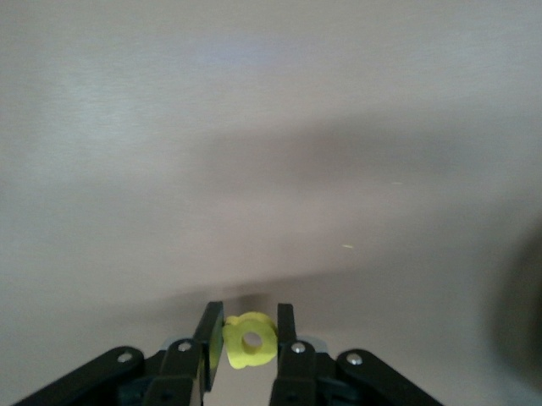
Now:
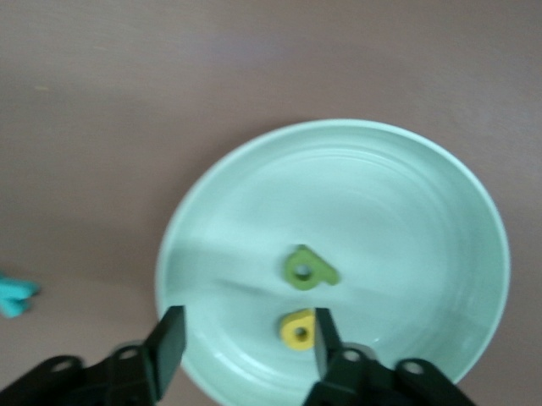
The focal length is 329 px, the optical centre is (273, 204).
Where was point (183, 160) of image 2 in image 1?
[505, 255]
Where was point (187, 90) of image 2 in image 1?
[494, 185]
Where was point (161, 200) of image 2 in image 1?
[490, 304]
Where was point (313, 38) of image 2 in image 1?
out of view
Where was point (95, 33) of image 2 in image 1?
[385, 171]
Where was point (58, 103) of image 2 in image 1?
[363, 254]
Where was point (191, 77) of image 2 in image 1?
[495, 170]
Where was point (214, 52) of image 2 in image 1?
[514, 134]
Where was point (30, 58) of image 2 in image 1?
[326, 224]
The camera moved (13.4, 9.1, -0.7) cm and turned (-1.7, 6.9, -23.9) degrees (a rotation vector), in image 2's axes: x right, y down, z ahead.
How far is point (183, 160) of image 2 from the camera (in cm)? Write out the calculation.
Same point in image 1: (505, 255)
Lens distortion: small
With the camera's turn undone = (505, 255) rotated by (1.7, -6.9, 23.9) degrees = (415, 317)
Disparity in x = 415 - 183 = 232 px
Pixels from centre = 415 - 273 = 142 px
Depth = (focal length × move right - pixels from centre × move ahead) / disparity = (329 × 13.4 - 142 × (-0.7)) / 232 = (4408.6 - (-99.4)) / 232 = 4508 / 232 = 19.4 cm
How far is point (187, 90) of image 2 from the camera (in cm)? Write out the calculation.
Same point in image 1: (494, 185)
Lens distortion: small
With the camera's turn undone = (494, 185) rotated by (1.7, -6.9, 23.9) degrees = (433, 254)
Disparity in x = 433 - 187 = 246 px
Pixels from centre = 433 - 273 = 160 px
Depth = (focal length × move right - pixels from centre × move ahead) / disparity = (329 × 13.4 - 160 × (-0.7)) / 246 = (4408.6 - (-112)) / 246 = 4520.6 / 246 = 18.4 cm
